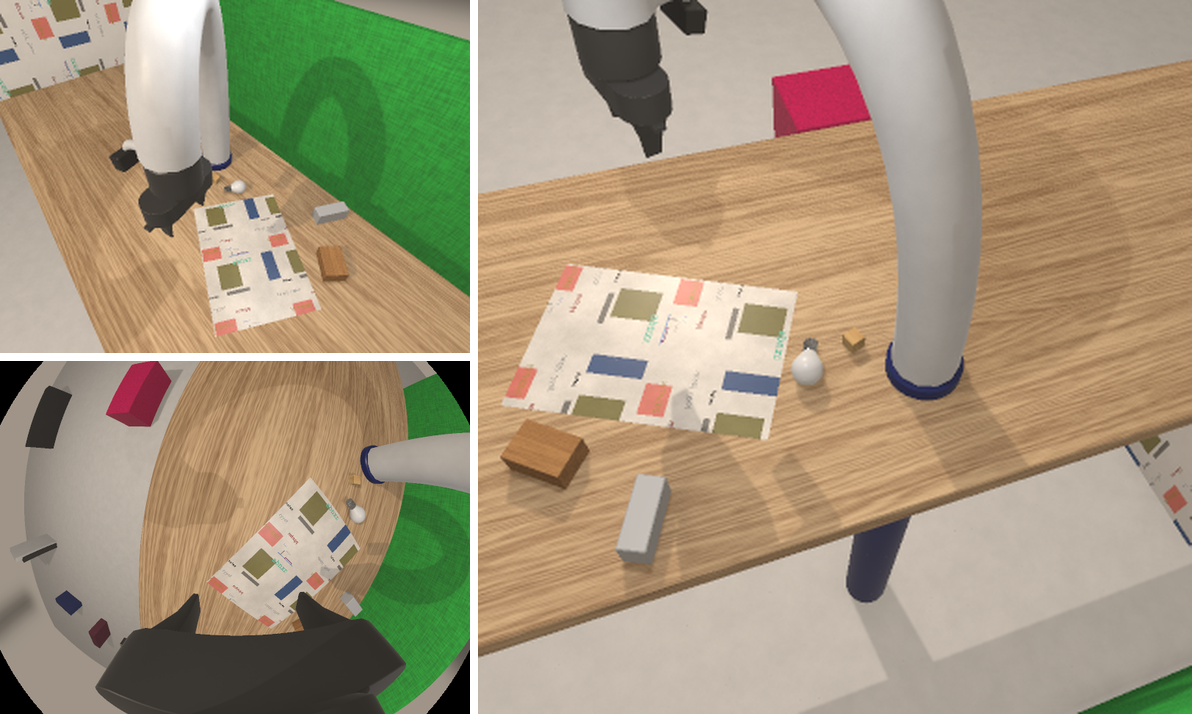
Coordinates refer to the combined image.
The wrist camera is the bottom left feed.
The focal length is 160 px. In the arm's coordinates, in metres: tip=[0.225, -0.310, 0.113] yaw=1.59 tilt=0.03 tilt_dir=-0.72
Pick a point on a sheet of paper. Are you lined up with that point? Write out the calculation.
Sheet of paper: pixel (288, 557)
Going straight down, the gripper lands at: (243, 534)
Offset right in the picture ≈ 0.092 m
Offset up in the picture ≈ -0.047 m
Picture right, in the arm's axes = (cos(yaw), sin(yaw)) = (cos(1.59), sin(1.59)) = (-0.019, 1.000)
Picture up, in the arm's axes = (-sin(yaw), cos(yaw)) = (-1.000, -0.019)
Move = offset right × picture right + offset up × picture up = 0.092 × (-0.019, 1.000) + (-0.047) × (-1.000, -0.019) = (0.045, 0.093) m
Goal = tip + move = (0.225, -0.310) + (0.045, 0.093) = (0.270, -0.217) m
Distance to move = √(0.045² + 0.093²) = 0.103 m
Lined up (within 0.02 m)? 0.103 ≥ 0.02, so no
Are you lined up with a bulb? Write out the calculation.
Bulb: pixel (356, 512)
Going straight down, the gripper lands at: (243, 534)
Offset right in the picture ≈ 0.224 m
Offset up in the picture ≈ 0.055 m
Picture right, in the arm's axes = (cos(yaw), sin(yaw)) = (cos(1.59), sin(1.59)) = (-0.019, 1.000)
Picture up, in the arm's axes = (-sin(yaw), cos(yaw)) = (-1.000, -0.019)
Move = offset right × picture right + offset up × picture up = 0.224 × (-0.019, 1.000) + 0.055 × (-1.000, -0.019) = (-0.059, 0.223) m
Goal = tip + move = (0.225, -0.310) + (-0.059, 0.223) = (0.166, -0.087) m
Distance to move = √((-0.059)² + 0.223²) = 0.231 m
Lined up (within 0.02 m)? 0.231 ≥ 0.02, so no
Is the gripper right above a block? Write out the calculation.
Block: pixel (354, 479)
Going straight down, the gripper lands at: (243, 534)
Offset right in the picture ≈ 0.223 m
Offset up in the picture ≈ 0.120 m
Picture right, in the arm's axes = (cos(yaw), sin(yaw)) = (cos(1.59), sin(1.59)) = (-0.019, 1.000)
Picture up, in the arm's axes = (-sin(yaw), cos(yaw)) = (-1.000, -0.019)
Move = offset right × picture right + offset up × picture up = 0.223 × (-0.019, 1.000) + 0.120 × (-1.000, -0.019) = (-0.124, 0.221) m
Goal = tip + move = (0.225, -0.310) + (-0.124, 0.221) = (0.101, -0.089) m
Distance to move = √((-0.124)² + 0.221²) = 0.253 m
Lined up (within 0.02 m)? 0.253 ≥ 0.02, so no
